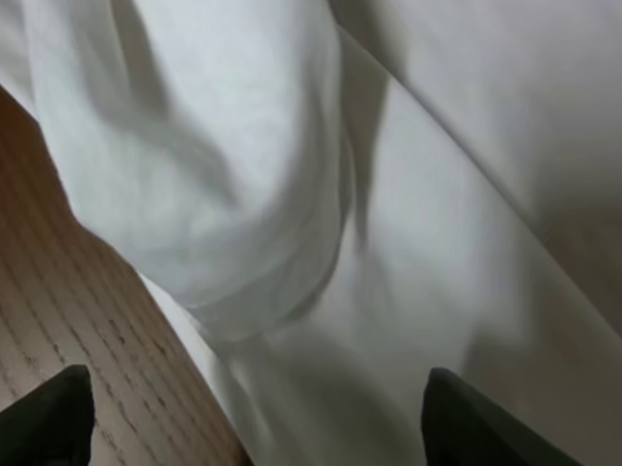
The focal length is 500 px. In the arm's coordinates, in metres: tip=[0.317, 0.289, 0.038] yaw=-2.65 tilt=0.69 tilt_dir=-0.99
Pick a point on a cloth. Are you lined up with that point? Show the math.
Cloth: pixel (373, 136)
Spot straight below the gripper: (268, 391)
Offset right in the image ≈ 0.033 m
Offset up in the image ≈ 0.076 m
Image right, in the arm's axes = (cos(yaw), sin(yaw)) = (cos(-2.65), sin(-2.65)) = (-0.882, -0.472)
Image up, in the arm's axes = (-sin(yaw), cos(yaw)) = (0.472, -0.882)
Move = offset right × image right + offset up × image up = 0.033 × (-0.882, -0.472) + 0.076 × (0.472, -0.882) = (0.007, -0.083) m
Goal = tip + move = (0.317, 0.289) + (0.007, -0.083) = (0.324, 0.206) m
Distance to move = √(0.007² + (-0.083)²) = 0.083 m
Lined up (within 0.02 m)? 0.083 ≥ 0.02, so no
